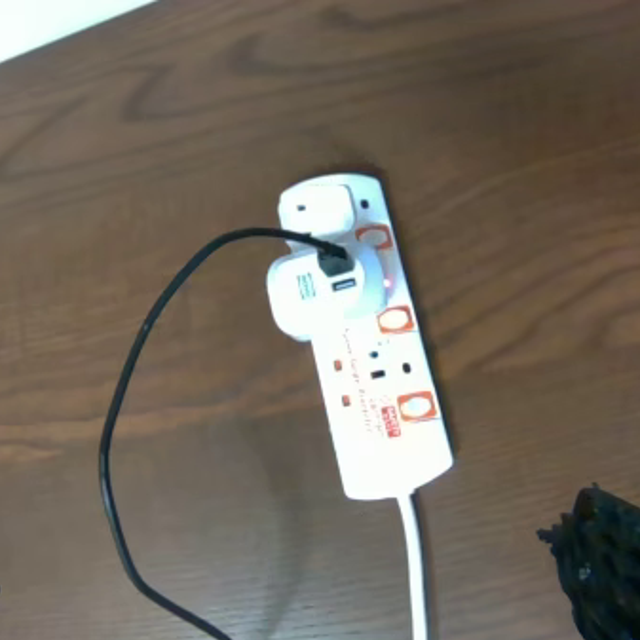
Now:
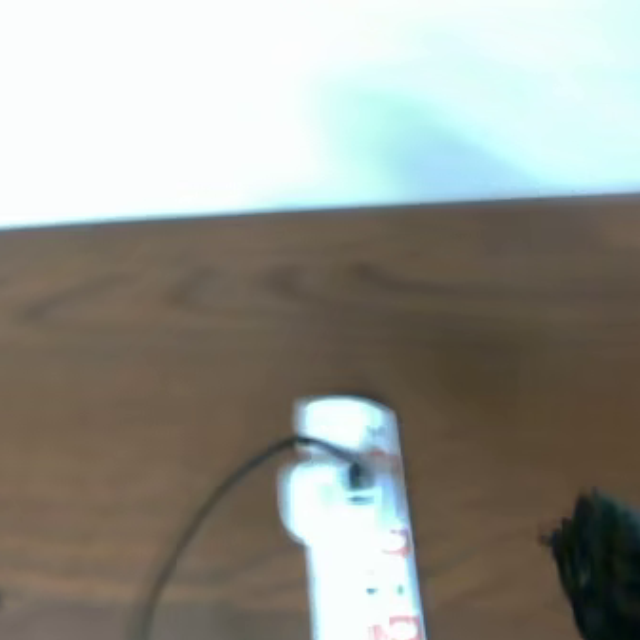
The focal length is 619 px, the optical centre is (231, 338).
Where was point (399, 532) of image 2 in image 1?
[399, 308]
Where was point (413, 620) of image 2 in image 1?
[424, 394]
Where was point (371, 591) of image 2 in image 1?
[376, 374]
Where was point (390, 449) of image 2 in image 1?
[381, 220]
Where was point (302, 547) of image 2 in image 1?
[307, 345]
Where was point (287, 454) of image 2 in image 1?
[277, 252]
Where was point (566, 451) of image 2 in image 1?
[595, 174]
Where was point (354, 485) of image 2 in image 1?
[331, 270]
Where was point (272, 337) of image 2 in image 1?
[241, 127]
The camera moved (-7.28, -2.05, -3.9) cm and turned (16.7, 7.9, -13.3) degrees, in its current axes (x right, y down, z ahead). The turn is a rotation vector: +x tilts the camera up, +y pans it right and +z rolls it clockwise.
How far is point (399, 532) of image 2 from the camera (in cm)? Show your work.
In image 1: (399, 308)
Lens distortion: small
With the camera's turn undone = (399, 308) rotated by (-16.7, -7.9, 13.3) degrees = (296, 519)
Shift in x = 296 - 399 = -103 px
Pixels from centre = 296 - 231 = 65 px
Depth = (focal length × move right - pixels from centre × move ahead) / shift = (619 × (-7.28) - 65 × (-3.9)) / (-103) = (-4506.32 - (-253.5)) / (-103) = -4252.82 / (-103) = 41.3 cm
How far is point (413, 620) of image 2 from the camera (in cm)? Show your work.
In image 1: (424, 394)
Lens distortion: small
With the camera's turn undone = (424, 394) rotated by (-16.7, -7.9, 13.3) degrees = (305, 617)
Shift in x = 305 - 413 = -108 px
Pixels from centre = 305 - 231 = 74 px
Depth = (focal length × move right - pixels from centre × move ahead) / shift = (619 × (-7.28) - 74 × (-3.9)) / (-108) = (-4506.32 - (-288.6)) / (-108) = -4217.72 / (-108) = 39.1 cm
